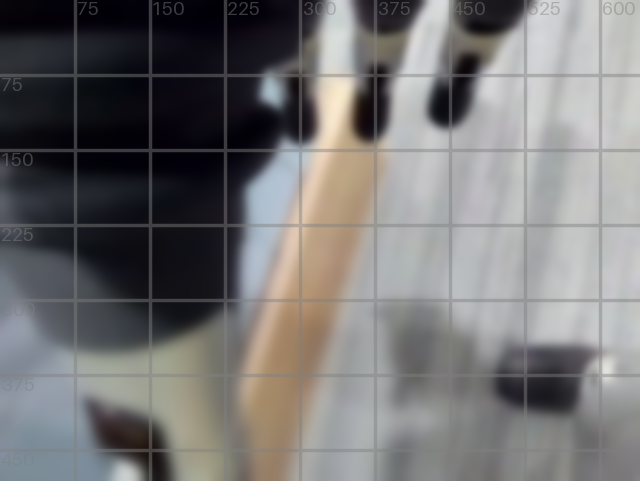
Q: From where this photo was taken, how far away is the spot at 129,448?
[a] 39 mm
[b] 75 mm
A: b
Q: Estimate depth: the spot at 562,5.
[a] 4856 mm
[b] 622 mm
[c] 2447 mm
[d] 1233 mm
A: b
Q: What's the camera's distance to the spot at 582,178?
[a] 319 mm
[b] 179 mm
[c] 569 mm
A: c
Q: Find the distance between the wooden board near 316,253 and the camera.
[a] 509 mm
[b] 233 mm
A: a
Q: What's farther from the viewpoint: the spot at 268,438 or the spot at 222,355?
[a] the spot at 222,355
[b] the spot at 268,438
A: b
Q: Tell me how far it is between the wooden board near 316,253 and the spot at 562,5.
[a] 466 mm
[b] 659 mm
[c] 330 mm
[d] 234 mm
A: a
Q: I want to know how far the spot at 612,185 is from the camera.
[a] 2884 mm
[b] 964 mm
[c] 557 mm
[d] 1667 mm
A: c
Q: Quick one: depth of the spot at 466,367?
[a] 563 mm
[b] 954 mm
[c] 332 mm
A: a
